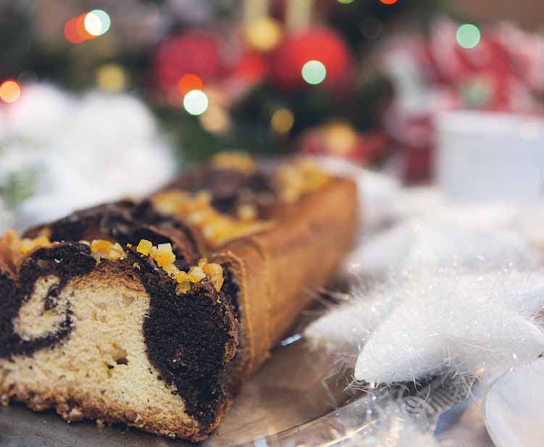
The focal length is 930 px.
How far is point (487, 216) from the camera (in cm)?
63.7
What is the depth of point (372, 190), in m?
0.699
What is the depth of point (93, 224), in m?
0.494
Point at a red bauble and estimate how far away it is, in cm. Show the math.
Pixel: (307, 52)
Edges: (269, 65), (349, 51)
Span in pixels = √((349 − 269)² + (65 − 51)²) = 81 px
Actual span ≈ 6.8 cm
Depth = focal length × actual span / span in pixels = 930 × 6.8 / 81 = 78.1 cm
